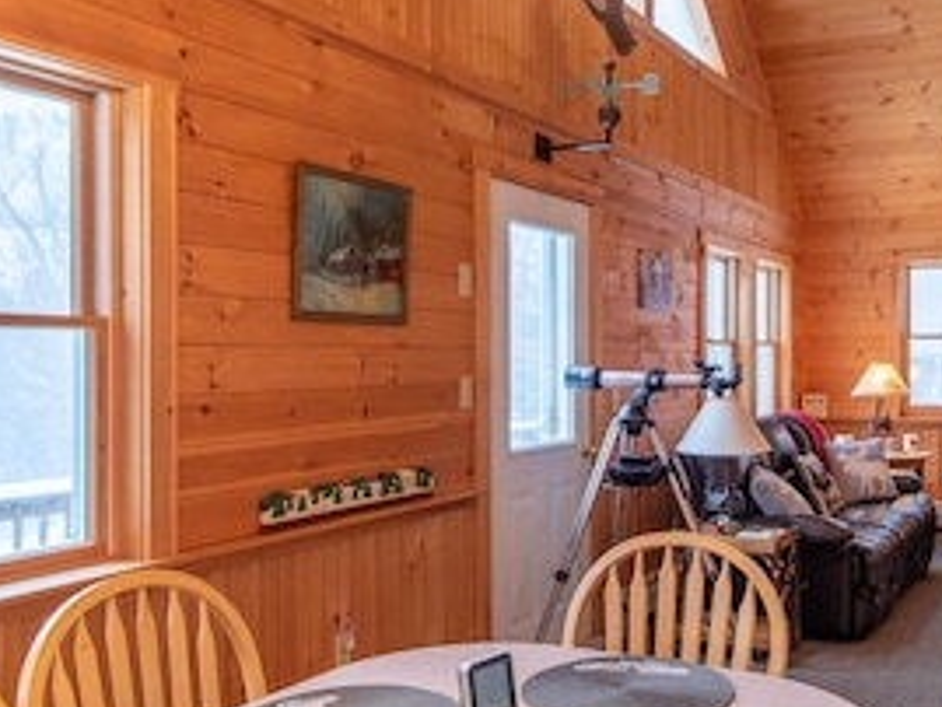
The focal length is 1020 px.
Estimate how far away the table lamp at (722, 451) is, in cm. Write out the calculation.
Edges: (729, 388), (724, 514)
True size ≈ 38.9 cm
Apparent size = √((729 − 724)² + (514 − 388)²) = 126 px
Depth = focal length × true size / apparent size = 1020 × 38.9 / 126 = 314.9 cm
